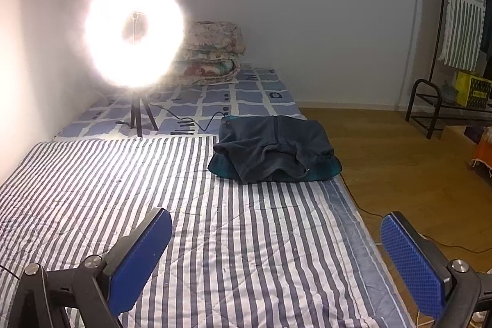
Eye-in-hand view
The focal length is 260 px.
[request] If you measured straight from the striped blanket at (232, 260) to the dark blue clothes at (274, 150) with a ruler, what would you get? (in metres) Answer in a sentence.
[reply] From the striped blanket to the dark blue clothes it is 0.275 m.
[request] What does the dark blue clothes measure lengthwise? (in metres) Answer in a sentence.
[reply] The length of the dark blue clothes is about 0.282 m.
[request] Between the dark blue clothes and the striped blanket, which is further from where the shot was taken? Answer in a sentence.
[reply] When the striped blanket and the dark blue clothes are compared by camera distance, the farther is the dark blue clothes.
